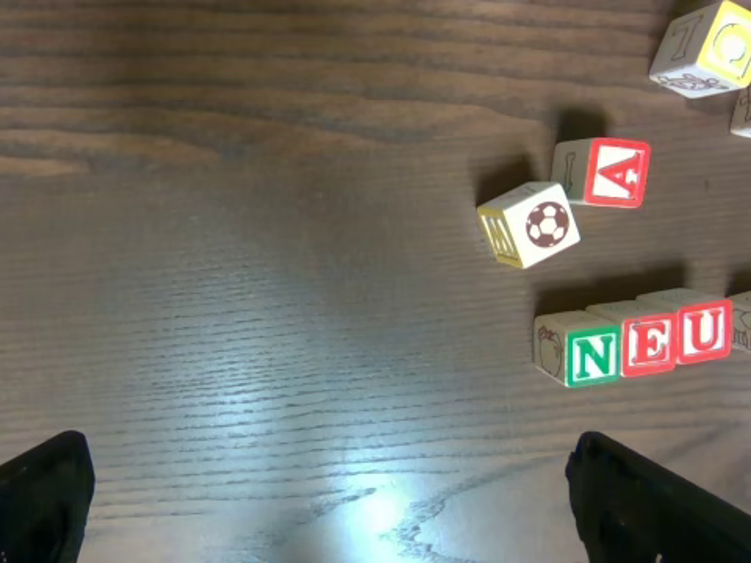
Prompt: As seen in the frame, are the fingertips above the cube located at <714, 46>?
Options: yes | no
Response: no

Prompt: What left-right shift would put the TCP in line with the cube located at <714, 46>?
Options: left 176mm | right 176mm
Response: right 176mm

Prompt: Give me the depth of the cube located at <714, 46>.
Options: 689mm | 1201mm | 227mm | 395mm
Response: 227mm

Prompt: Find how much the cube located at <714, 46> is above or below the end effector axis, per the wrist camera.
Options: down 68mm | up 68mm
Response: up 68mm

